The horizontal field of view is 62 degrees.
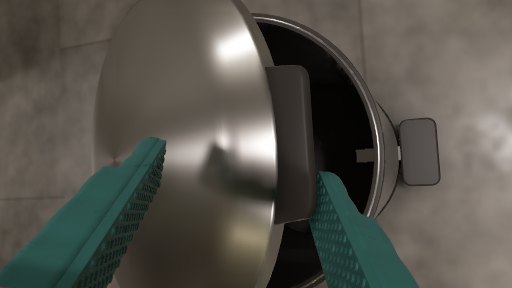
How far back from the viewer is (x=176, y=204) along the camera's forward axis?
230 millimetres

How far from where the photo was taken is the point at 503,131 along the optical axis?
597 mm

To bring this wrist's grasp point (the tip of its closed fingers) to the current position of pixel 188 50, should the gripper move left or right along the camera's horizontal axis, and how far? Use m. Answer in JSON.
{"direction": "left", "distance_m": 0.028}

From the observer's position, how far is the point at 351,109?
645 millimetres

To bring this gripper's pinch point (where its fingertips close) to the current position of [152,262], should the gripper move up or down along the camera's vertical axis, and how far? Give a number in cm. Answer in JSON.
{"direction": "down", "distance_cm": 5.4}

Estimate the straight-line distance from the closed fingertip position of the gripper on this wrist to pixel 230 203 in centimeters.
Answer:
1.3

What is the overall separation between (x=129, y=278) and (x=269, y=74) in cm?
17.5

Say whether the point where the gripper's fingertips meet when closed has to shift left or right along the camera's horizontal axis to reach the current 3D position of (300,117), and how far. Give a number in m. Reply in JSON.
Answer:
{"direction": "right", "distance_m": 0.028}

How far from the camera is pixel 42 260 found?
9.8 centimetres

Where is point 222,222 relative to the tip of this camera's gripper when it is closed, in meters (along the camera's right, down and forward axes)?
(-0.008, 0.022, 0.004)

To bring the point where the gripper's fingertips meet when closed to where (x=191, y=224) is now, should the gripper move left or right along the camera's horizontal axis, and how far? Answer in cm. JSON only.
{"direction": "left", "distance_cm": 2.5}

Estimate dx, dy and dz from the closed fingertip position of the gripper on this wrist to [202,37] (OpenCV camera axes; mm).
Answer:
(-20, -73, 18)

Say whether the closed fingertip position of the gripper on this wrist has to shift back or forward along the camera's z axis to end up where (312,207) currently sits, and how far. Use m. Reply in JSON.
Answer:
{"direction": "back", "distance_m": 0.021}

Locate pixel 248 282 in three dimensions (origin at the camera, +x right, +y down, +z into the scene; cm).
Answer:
(-0.4, 7.0, 21.6)

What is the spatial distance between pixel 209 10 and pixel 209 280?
144mm

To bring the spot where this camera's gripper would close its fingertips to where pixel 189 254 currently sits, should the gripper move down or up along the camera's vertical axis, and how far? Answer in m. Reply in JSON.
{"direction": "down", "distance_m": 0.043}

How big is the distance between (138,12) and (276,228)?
0.174 m

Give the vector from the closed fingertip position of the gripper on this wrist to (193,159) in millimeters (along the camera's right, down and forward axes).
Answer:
(-24, -9, 13)

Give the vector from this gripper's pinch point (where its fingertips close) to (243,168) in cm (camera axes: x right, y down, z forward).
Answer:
(0.2, -0.5, -0.2)

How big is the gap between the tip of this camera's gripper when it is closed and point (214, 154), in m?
0.017
